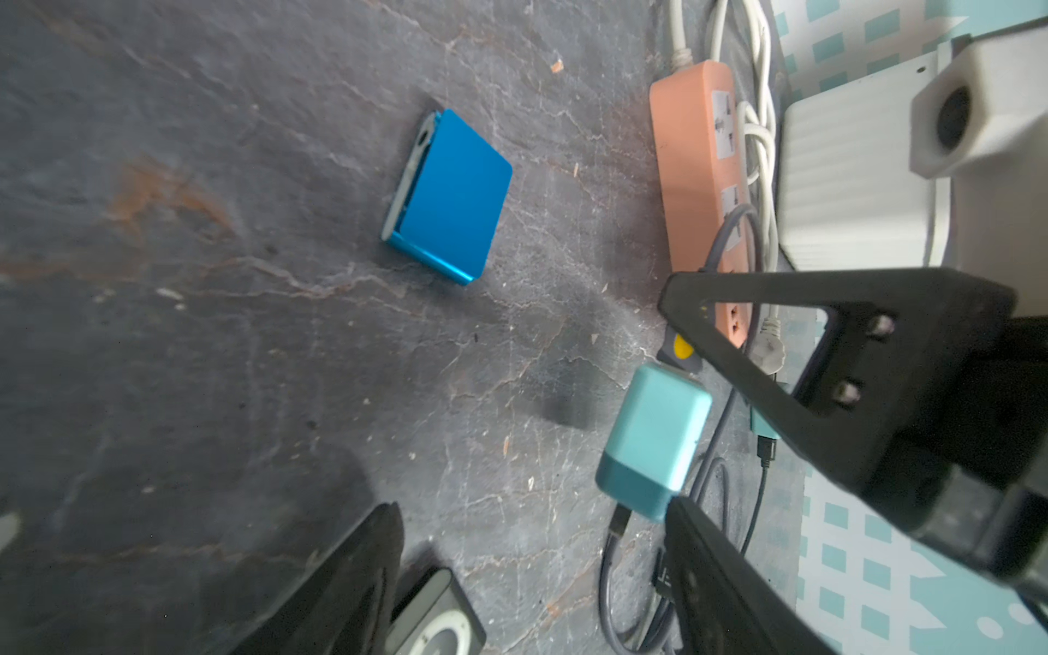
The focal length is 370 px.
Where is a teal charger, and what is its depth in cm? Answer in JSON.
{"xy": [656, 433], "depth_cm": 12.7}
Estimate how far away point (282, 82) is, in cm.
8.3
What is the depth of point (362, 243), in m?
0.10
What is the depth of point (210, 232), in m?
0.07
